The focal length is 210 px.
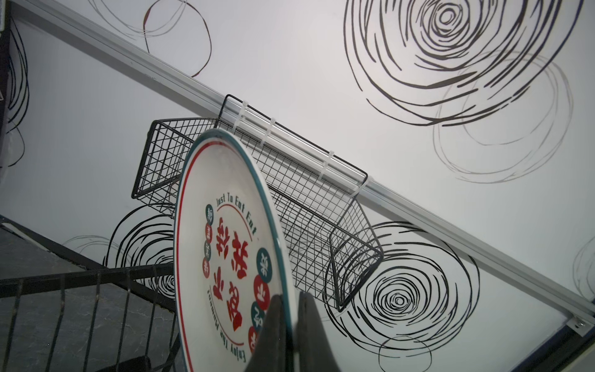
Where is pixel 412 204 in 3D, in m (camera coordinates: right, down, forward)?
(0.206, 0.029, 0.355)

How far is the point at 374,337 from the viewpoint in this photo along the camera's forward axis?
1.558 feet

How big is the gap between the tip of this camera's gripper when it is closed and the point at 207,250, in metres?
0.105

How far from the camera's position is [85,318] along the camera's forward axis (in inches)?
14.33

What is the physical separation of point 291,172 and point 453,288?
0.403 meters

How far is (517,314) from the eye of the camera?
1.397 feet

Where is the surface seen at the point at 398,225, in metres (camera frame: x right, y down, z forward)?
(0.209, 0.072, 0.404)

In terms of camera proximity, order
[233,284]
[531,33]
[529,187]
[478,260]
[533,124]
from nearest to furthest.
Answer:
1. [233,284]
2. [531,33]
3. [533,124]
4. [529,187]
5. [478,260]

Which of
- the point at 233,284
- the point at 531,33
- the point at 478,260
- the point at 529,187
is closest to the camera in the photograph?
the point at 233,284

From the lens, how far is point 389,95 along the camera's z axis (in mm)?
341

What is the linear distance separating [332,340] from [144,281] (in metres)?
0.451

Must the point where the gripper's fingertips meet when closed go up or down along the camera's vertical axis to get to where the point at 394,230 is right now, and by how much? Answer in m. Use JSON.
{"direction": "down", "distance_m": 0.032}

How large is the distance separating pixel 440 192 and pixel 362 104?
8.12 inches

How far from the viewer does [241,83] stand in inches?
14.03

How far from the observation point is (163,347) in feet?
1.259

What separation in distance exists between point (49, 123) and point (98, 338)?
393 mm

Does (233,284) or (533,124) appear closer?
(233,284)

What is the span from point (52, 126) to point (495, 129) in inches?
31.96

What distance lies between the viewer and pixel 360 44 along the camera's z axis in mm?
326

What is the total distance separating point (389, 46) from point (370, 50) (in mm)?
29

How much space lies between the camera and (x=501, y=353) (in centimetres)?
45.3

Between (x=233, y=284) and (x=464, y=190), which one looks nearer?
(x=233, y=284)

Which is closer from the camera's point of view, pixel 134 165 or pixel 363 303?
pixel 134 165

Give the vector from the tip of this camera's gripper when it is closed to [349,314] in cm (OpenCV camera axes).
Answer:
(13.0, 21.9, 37.1)

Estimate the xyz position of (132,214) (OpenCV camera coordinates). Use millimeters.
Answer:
(-342, 57, 448)

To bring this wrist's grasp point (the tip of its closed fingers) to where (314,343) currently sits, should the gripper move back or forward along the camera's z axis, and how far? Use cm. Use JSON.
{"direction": "back", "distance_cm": 3.0}

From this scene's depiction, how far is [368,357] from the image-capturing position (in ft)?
1.601
